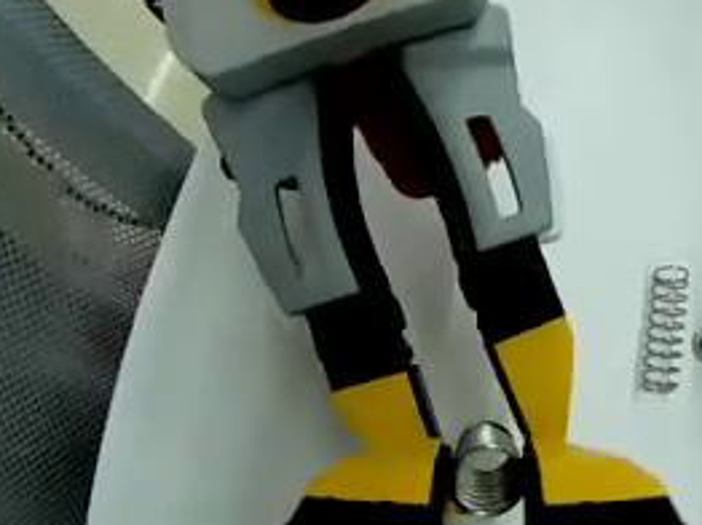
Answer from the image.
Distance from camera to the surface at (218, 496) minus distance to the surface at (379, 427): what is it? Report lengths in millimetres. Answer in JSON. Answer: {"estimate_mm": 63}
Distance from camera to the surface at (194, 293) minus distance to the surface at (263, 76): what is it? Report lengths in millimetres. Answer in JSON. Answer: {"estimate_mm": 104}
Distance from camera to the surface at (290, 413) minus distance to the surface at (547, 411): what is it? Report lengths in millimetres. Answer in JSON. Answer: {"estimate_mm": 79}
What distance separates the surface at (266, 298) from the camera? Report lengths in millimetres. Answer in JSON. Answer: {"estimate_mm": 233}
The surface at (266, 298) to the surface at (547, 411), how far? Report lengths in millimetres. Answer in JSON. Answer: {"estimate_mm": 131}
